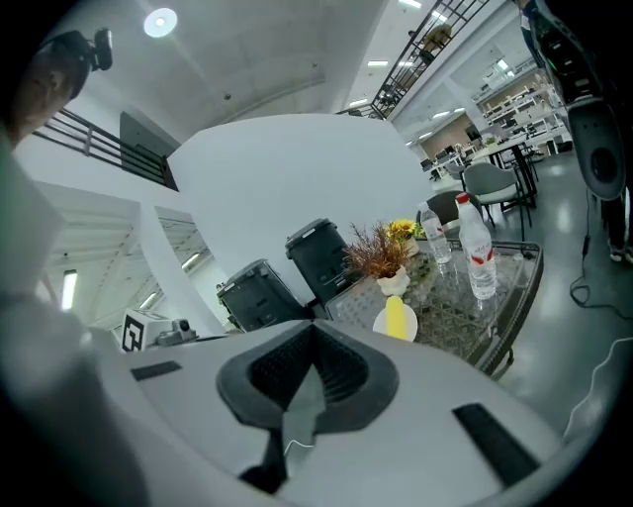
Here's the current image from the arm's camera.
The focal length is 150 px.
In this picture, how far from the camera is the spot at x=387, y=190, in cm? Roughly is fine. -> 233 cm
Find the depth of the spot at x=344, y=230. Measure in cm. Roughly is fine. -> 221 cm
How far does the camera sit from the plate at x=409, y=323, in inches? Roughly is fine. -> 13 in
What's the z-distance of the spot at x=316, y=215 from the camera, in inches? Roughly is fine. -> 85 in
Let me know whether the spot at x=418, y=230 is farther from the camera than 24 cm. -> yes
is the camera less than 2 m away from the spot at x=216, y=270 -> no
